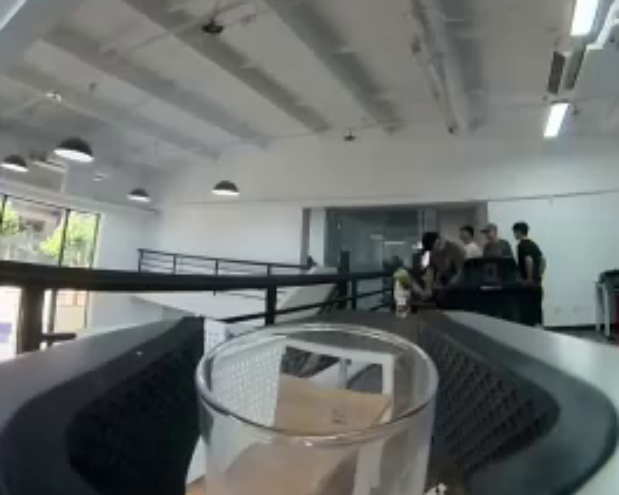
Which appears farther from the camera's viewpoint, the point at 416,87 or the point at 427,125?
the point at 427,125

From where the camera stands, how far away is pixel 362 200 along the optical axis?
6417 millimetres

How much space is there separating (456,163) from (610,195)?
2.640m

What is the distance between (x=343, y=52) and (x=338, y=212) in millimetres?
3578

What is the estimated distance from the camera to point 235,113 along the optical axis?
6.049 meters

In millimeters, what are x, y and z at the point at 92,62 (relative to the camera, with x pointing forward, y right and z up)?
(3835, -2960, 2317)

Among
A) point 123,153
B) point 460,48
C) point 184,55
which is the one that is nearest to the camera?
point 460,48

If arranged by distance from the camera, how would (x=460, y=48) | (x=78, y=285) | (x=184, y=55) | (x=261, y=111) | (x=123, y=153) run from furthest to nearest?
(x=123, y=153) > (x=261, y=111) > (x=184, y=55) > (x=460, y=48) > (x=78, y=285)

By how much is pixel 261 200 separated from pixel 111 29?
435.1cm

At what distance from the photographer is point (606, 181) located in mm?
4682

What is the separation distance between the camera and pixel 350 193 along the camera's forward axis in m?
6.504

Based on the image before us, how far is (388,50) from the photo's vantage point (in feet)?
12.062

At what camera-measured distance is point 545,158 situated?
5.109 meters

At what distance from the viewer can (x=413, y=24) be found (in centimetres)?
273.7

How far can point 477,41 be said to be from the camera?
3122 millimetres

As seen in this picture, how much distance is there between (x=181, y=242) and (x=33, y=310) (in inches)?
270.55

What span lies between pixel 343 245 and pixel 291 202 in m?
1.309

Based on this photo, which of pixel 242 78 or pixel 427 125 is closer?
pixel 242 78

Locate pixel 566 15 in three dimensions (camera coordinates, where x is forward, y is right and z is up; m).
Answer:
(2.447, 2.534, 2.066)

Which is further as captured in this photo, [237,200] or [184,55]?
[237,200]

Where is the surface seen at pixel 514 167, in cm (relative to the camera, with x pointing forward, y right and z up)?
(532.4, 343.8, 118.0)

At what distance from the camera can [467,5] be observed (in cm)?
259.5

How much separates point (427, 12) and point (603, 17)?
5.002ft
